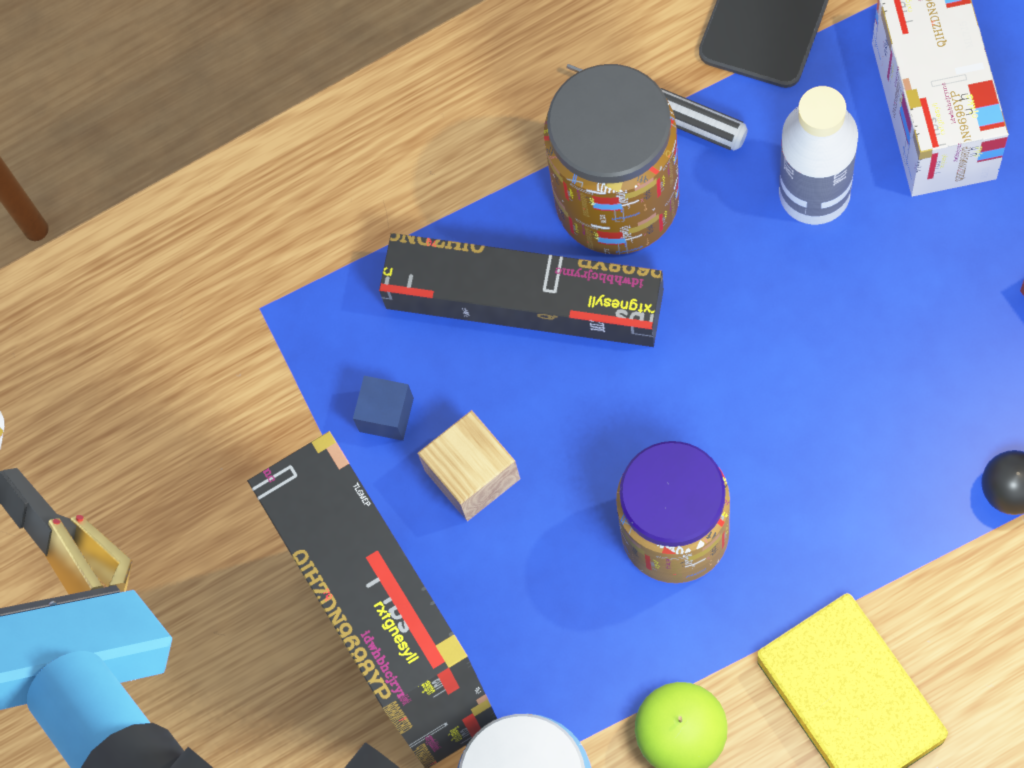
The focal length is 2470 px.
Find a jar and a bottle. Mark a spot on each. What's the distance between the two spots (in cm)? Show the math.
Jar: pixel (612, 158), depth ≈ 159.5 cm
Bottle: pixel (817, 157), depth ≈ 161.6 cm
Gap across the image ≈ 13.5 cm
Depth gap = 161.6 - 159.5 = 2.1 cm
Straight-line distance = sqrt(gap across the image^2 + depth gap^2) = sqrt(13.5^2 + 2.1^2) = 13.7 cm
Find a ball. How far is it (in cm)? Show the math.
Pixel: (1005, 482)
Edge pixels: (1002, 452), (1002, 512)
Span in pixels = 512 - 452 = 60 px
True span ≈ 3.9 cm
Distance = focal length * true span / span in pixels = 2470 * 3.9 / 60 = 160.6 cm
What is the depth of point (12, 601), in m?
1.68
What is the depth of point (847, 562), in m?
1.64
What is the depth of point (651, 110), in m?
1.60
